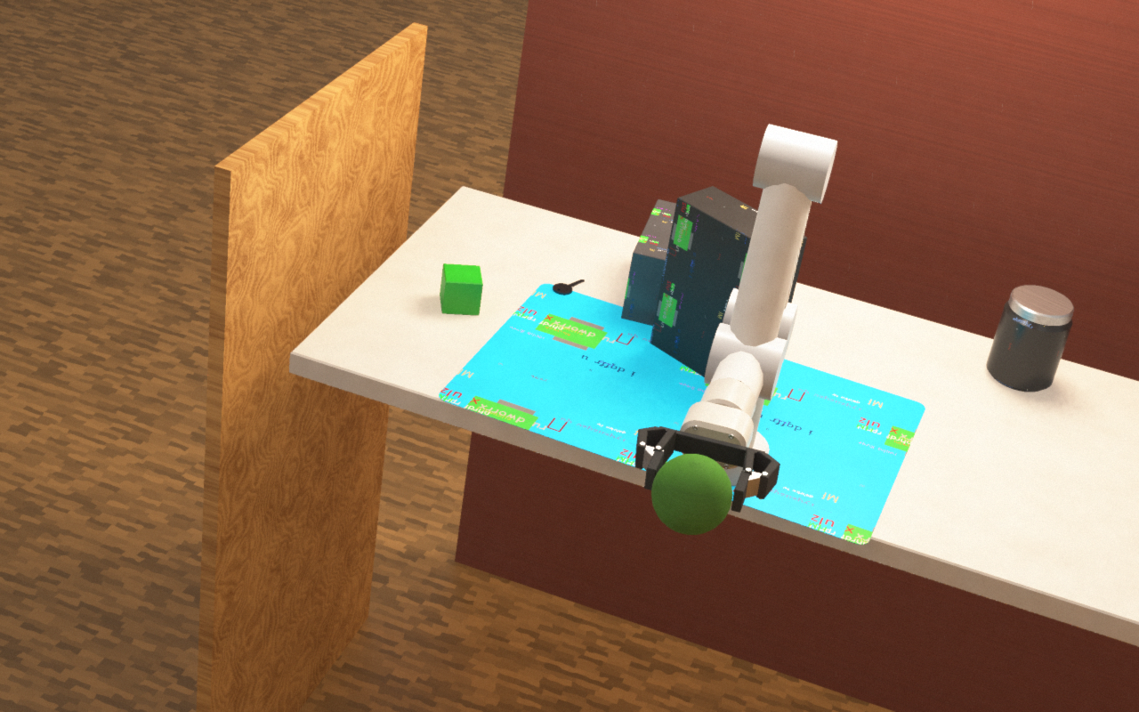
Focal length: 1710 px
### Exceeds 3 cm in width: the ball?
Yep.

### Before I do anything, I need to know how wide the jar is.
8 cm.

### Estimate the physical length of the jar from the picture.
13 cm.

